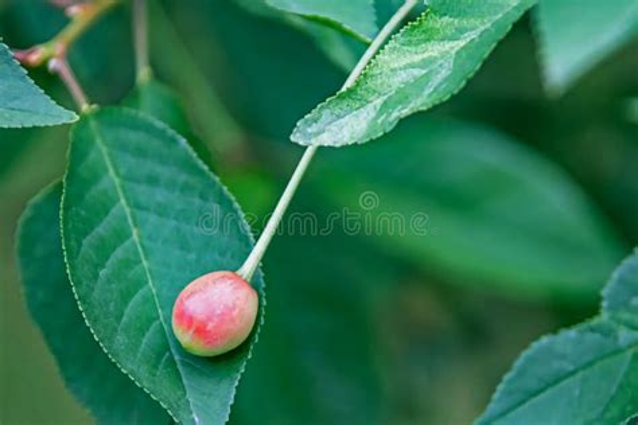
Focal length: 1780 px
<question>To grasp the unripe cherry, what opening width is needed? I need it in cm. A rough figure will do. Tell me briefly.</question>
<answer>Close to 1 centimetre.</answer>
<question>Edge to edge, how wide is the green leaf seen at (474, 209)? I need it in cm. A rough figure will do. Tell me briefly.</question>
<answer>It's about 3 centimetres across.</answer>
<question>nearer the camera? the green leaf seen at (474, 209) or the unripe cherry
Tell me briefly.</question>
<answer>The unripe cherry is closest.</answer>
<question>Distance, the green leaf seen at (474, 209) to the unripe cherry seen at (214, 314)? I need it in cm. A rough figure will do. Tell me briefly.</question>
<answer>~14 centimetres</answer>
